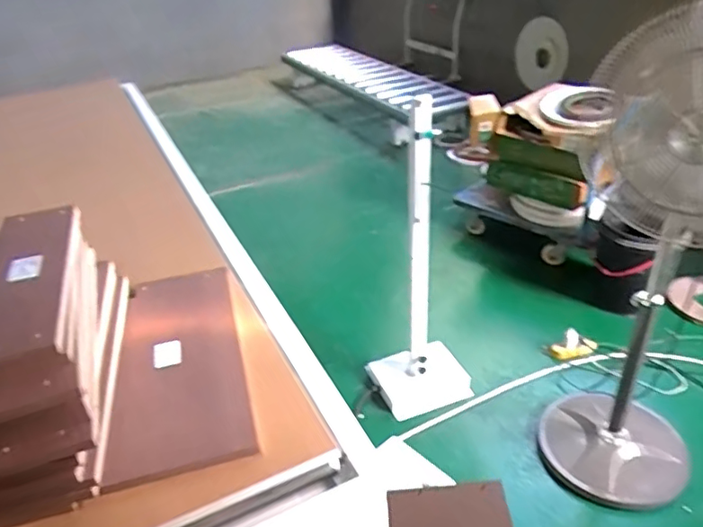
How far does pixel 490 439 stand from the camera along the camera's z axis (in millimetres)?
1886

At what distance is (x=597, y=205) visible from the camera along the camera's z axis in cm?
257.1

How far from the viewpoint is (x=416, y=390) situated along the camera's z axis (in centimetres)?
204.5

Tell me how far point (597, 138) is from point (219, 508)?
2.185m

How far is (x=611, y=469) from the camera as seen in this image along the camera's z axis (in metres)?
1.764

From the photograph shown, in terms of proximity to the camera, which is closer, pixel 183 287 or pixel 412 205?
pixel 183 287

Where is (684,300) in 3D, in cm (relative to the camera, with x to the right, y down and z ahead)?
(143.3, 16.0, 248.5)

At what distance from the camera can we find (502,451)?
1851mm

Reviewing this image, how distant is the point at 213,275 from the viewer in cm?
112.8

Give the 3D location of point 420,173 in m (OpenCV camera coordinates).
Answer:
(0.202, -0.265, 1.694)

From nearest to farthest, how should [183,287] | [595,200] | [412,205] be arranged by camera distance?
[183,287]
[412,205]
[595,200]

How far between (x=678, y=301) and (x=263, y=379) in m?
2.118

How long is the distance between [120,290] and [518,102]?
2220 millimetres

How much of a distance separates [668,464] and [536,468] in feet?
1.273

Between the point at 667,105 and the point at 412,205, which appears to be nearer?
the point at 667,105

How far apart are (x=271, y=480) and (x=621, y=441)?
4.637ft

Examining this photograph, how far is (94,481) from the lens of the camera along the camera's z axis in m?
0.753

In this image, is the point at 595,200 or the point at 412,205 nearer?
the point at 412,205

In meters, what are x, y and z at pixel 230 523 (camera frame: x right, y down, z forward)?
(-0.169, 0.363, 0.805)

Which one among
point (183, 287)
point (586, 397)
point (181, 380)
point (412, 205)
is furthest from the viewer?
point (586, 397)

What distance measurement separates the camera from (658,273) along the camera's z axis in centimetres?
147.7

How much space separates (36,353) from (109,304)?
34.5 cm

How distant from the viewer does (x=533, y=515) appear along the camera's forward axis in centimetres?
169.3
